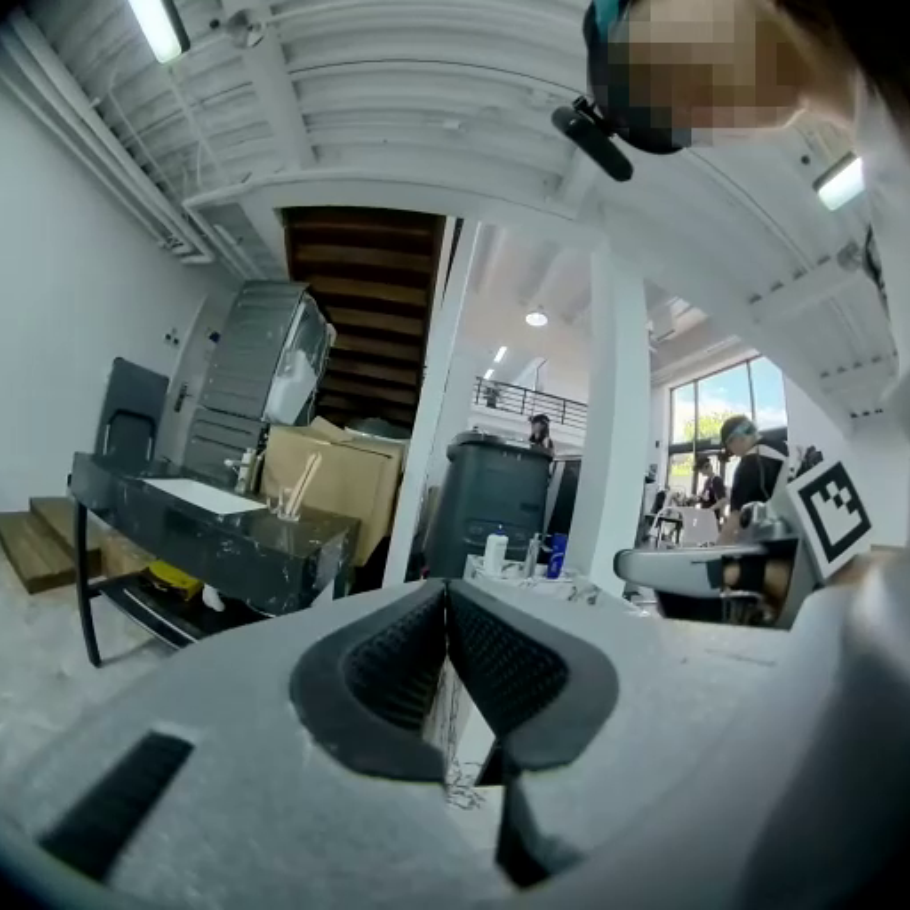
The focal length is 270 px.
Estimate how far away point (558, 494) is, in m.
1.54
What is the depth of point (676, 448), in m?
5.17
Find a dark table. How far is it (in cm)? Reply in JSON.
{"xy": [214, 523], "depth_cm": 48.9}
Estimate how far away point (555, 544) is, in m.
0.94
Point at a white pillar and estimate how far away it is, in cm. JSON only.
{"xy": [619, 409], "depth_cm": 108.1}
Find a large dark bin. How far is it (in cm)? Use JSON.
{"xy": [498, 498], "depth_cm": 131.0}
